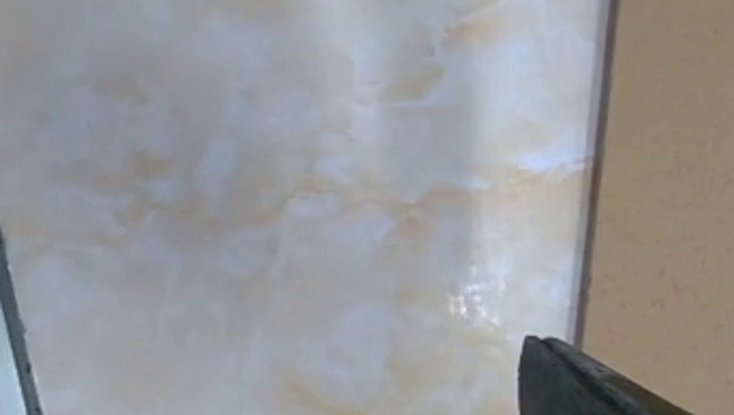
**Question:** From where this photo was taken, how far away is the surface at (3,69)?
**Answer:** 0.209 meters

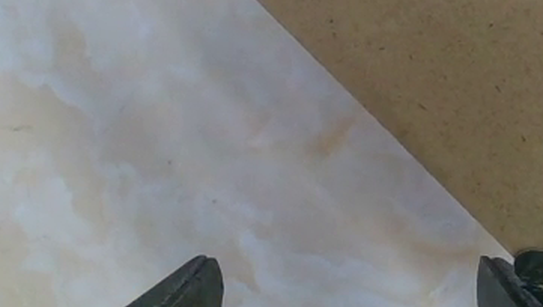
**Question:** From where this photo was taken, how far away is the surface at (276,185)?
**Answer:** 0.222 meters

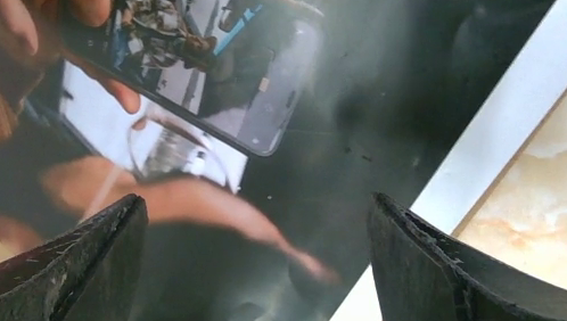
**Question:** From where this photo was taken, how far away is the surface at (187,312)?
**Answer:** 0.275 meters

